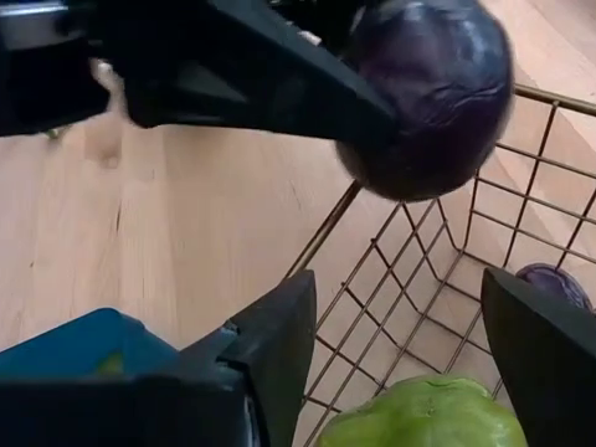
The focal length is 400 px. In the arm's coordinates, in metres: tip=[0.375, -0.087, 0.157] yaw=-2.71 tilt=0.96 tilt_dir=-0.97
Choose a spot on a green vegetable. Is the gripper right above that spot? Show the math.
Green vegetable: pixel (425, 416)
Spot straight below the gripper: (428, 375)
Offset right in the image ≈ -0.003 m
Offset up in the image ≈ -0.018 m
Image right, in the arm's axes = (cos(yaw), sin(yaw)) = (cos(-2.71), sin(-2.71)) = (-0.908, -0.418)
Image up, in the arm's axes = (-sin(yaw), cos(yaw)) = (0.418, -0.908)
Move = offset right × image right + offset up × image up = -0.003 × (-0.908, -0.418) + (-0.018) × (0.418, -0.908) = (-0.005, 0.018) m
Target = tip + move = (0.375, -0.087) + (-0.005, 0.018) = (0.370, -0.069) m
Length of the move = √((-0.005)² + 0.018²) = 0.019 m
Lined up (within 0.02 m)? 0.019 < 0.02, so yes
